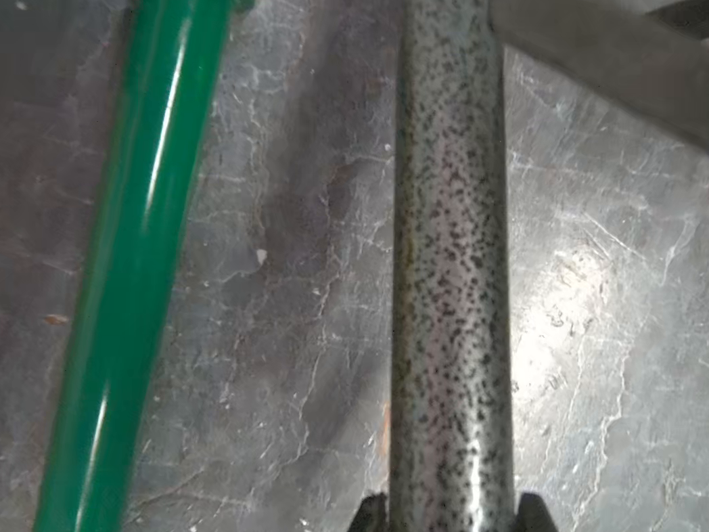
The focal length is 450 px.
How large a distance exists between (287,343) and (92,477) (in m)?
0.063

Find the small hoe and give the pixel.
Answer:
(447, 231)

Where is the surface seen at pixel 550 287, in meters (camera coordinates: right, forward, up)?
(0.073, 0.158, -0.008)

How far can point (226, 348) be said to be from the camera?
166 mm

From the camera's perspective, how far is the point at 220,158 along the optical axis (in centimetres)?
16.1

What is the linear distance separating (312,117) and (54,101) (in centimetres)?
7.7

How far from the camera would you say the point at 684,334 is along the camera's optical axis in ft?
0.511

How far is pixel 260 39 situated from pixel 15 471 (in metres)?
0.154

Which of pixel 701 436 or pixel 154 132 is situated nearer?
pixel 154 132

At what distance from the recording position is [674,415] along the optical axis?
0.159m

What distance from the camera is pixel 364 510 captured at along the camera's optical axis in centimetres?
8.0

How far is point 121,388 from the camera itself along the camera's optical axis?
0.483 ft

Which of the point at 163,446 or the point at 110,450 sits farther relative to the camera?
the point at 163,446

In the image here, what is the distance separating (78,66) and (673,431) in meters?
0.241

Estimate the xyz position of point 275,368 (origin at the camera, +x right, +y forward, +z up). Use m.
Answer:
(-0.025, 0.166, -0.033)

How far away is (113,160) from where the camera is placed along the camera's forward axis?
0.469 feet

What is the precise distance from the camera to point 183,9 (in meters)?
0.134

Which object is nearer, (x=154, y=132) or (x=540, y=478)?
(x=154, y=132)
